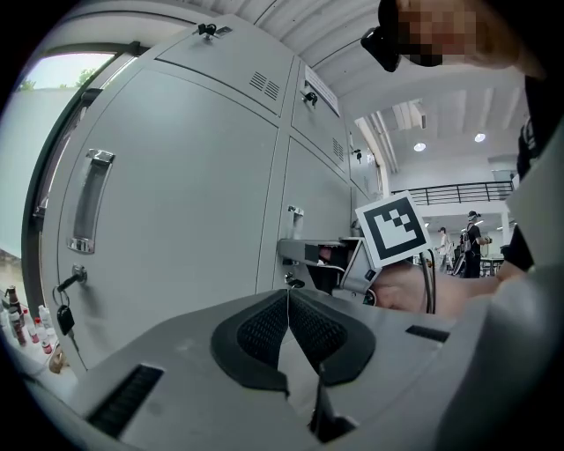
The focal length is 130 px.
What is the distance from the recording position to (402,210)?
110 mm

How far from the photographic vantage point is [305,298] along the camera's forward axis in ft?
0.29

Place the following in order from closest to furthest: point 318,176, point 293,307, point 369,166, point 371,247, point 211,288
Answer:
point 293,307 → point 371,247 → point 211,288 → point 318,176 → point 369,166

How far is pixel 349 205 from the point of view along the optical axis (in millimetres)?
407

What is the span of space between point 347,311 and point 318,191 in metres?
0.26

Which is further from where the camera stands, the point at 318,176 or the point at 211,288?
the point at 318,176

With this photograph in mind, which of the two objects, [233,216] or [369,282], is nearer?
[369,282]

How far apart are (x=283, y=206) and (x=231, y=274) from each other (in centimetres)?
13.2

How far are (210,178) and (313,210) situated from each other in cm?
20.2

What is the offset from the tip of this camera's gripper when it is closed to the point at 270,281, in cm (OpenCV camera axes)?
(-2.9, 3.6, 8.9)

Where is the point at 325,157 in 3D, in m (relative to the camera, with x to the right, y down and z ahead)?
(0.112, -0.181, 0.324)

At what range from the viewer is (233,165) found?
16.5 centimetres

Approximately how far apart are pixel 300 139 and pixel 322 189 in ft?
0.41

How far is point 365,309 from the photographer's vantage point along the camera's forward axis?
2.53 inches

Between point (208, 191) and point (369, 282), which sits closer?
point (369, 282)

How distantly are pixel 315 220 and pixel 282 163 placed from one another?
0.439 ft

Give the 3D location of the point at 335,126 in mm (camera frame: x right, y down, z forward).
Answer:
(183, -350, 391)

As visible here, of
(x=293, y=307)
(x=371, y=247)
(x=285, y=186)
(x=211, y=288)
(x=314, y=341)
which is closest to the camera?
(x=314, y=341)

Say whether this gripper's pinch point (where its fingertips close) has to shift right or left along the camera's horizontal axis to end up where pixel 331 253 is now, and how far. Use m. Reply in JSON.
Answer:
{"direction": "right", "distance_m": 0.050}

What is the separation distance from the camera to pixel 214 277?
14.6 centimetres

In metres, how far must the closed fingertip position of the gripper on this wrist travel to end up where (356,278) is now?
0.07

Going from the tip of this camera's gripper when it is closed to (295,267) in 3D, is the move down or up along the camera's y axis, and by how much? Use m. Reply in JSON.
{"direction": "down", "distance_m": 0.025}

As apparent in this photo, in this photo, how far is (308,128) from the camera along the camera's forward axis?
0.930 feet

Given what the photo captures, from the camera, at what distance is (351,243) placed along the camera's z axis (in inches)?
5.39

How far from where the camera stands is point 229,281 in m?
0.16

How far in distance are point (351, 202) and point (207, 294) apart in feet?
1.50

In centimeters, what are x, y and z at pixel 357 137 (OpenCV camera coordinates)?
(37.5, -44.4, 55.5)
